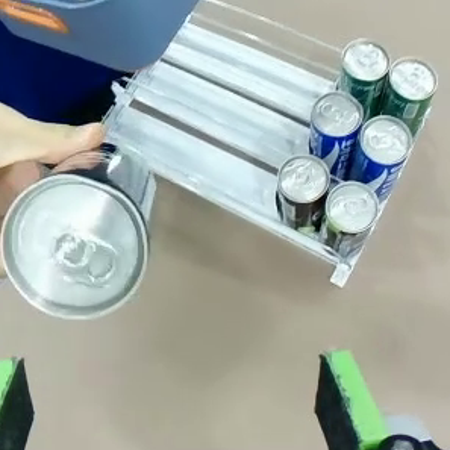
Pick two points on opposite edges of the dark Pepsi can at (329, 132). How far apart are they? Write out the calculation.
True size: about 4.8 cm
Endpoints: (310, 128), (356, 139)
Size in pixels = sqrt((356 - 310)^2 + (139 - 128)^2) = 47 px
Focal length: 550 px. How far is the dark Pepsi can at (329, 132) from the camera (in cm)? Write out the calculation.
Distance from the camera = focal length * true size / size in pixels = 550 * 4.8 / 47 = 56.2 cm
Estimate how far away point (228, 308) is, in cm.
62.3
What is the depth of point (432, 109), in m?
0.65
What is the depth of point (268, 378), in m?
0.59
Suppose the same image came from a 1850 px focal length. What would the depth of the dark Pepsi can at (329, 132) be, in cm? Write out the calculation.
Distance from the camera = focal length * true size / size in pixels = 1850 * 4.8 / 47 = 188.9 cm
